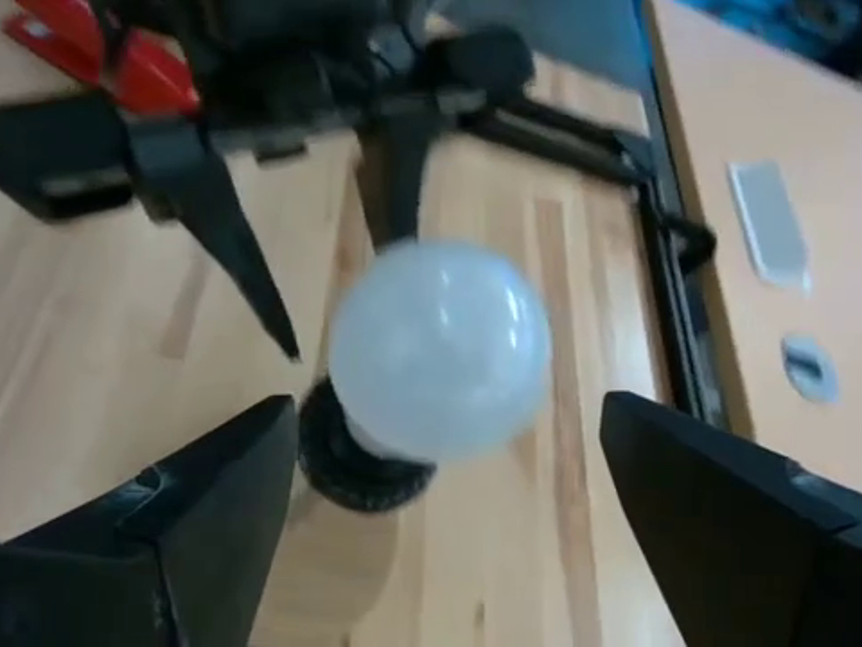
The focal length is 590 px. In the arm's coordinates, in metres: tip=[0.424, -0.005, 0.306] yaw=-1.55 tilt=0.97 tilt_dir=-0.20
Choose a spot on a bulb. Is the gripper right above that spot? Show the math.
Bulb: at (435, 351)
Where the gripper would land: (274, 607)
Error right in the image ≈ -0.001 m
Error up in the image ≈ 0.023 m
Image right, in the arm's axes = (cos(yaw), sin(yaw)) = (cos(-1.55), sin(-1.55)) = (0.021, -1.000)
Image up, in the arm's axes = (-sin(yaw), cos(yaw)) = (1.000, 0.021)
Move = error right · image right + error up · image up = -0.001 · (0.021, -1.000) + 0.023 · (1.000, 0.021) = (0.023, 0.001) m
New position = tip + move = (0.424, -0.005) + (0.023, 0.001) = (0.447, -0.004) m
Distance to move = √(0.023² + 0.001²) = 0.023 m
Lined up (within 0.02 m)? 0.023 ≥ 0.02, so no
